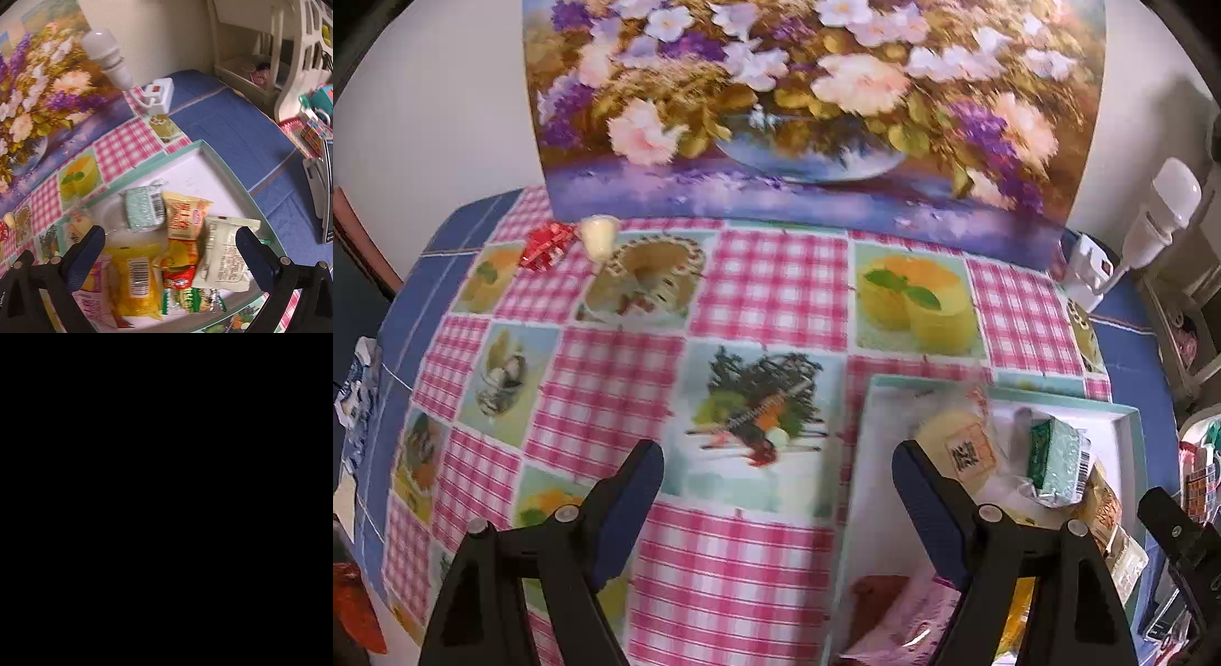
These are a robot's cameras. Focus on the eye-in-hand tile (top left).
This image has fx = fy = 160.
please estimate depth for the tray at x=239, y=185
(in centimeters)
That's 19.3 centimetres.
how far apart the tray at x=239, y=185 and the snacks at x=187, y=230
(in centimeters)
Roughly 9.3 centimetres in a straight line.
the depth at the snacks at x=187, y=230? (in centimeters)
Looks like 16.1 centimetres.
